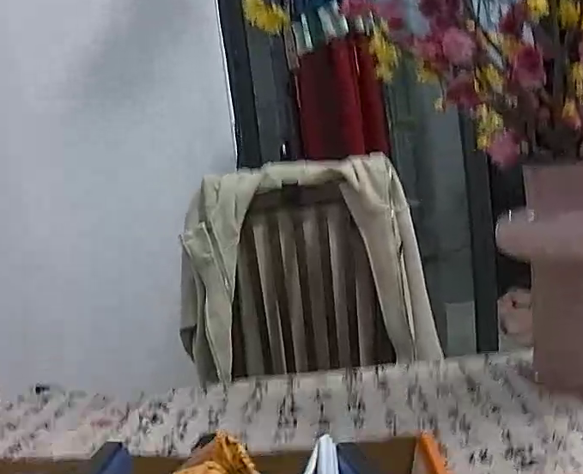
(1) Is the spot at (93, 23) more remote from the camera than the spot at (403, 119)?
[a] Yes
[b] No
Solution: [b]
(2) Can you tell how far the spot at (138, 285) is from the camera?
[a] 14 ft
[b] 3 ft
[c] 1 ft
[d] 6 ft
Solution: [d]
(3) Along the viewing direction, how far away is the spot at (86, 375)?
[a] 19 ft
[b] 6 ft
[c] 11 ft
[d] 3 ft
Solution: [b]
(4) What is the distance between the camera and the spot at (137, 340)?
[a] 6 ft
[b] 10 ft
[c] 4 ft
Solution: [a]
(5) From where this photo was taken, how far away is the spot at (143, 209)?
[a] 2 ft
[b] 6 ft
[c] 12 ft
[d] 3 ft
Solution: [b]
